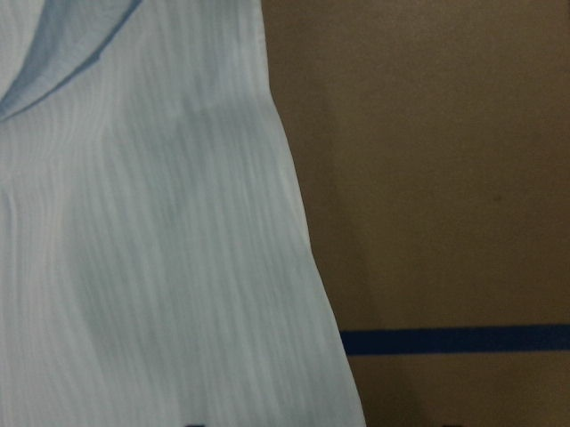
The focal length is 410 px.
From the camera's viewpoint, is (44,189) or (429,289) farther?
(44,189)

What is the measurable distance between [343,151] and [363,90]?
24 mm

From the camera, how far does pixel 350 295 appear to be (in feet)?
0.523

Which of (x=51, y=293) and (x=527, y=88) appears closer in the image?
(x=527, y=88)

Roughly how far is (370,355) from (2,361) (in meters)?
0.159

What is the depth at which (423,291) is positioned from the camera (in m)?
0.155

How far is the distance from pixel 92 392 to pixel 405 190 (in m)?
0.151

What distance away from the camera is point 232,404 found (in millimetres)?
161

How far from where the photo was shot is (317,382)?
15.7 cm

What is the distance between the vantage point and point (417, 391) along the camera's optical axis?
0.511ft

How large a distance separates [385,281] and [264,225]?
5.1 centimetres

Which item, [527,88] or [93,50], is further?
[93,50]

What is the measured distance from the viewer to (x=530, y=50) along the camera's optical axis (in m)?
0.147

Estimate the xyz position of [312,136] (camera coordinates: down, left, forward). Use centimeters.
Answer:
(-3.0, -1.0, 16.1)

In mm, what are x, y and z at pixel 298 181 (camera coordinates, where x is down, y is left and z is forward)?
(-12, -5, 162)

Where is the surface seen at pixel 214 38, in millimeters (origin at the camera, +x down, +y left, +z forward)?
(-66, 27, 156)

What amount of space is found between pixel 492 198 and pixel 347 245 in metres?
0.055

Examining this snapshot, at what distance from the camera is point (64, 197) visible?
0.172 meters

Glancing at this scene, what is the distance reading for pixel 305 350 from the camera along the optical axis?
0.518ft

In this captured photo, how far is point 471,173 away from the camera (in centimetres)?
15.1

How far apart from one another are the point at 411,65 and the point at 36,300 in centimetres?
18.0
